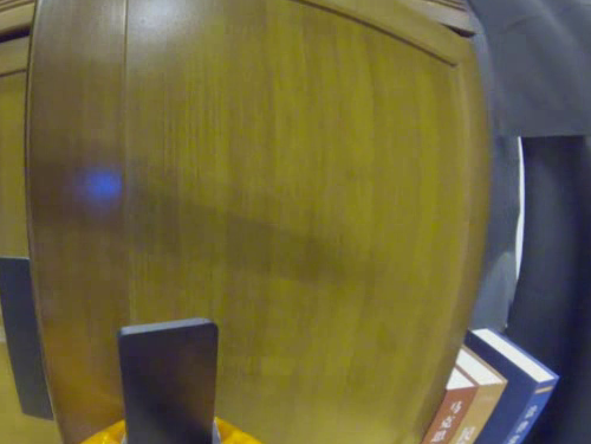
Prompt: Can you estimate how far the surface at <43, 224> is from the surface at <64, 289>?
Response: 1.1 inches

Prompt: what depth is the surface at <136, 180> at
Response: 4.9 inches

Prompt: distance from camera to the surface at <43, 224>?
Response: 4.3 inches

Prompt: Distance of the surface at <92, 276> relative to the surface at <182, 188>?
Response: 2.0 inches

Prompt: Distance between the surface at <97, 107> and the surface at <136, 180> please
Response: 1.3 inches

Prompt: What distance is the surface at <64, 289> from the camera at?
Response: 4.5 inches

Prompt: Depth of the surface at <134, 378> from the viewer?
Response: 3.7 inches

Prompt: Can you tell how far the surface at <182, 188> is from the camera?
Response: 5.4 inches

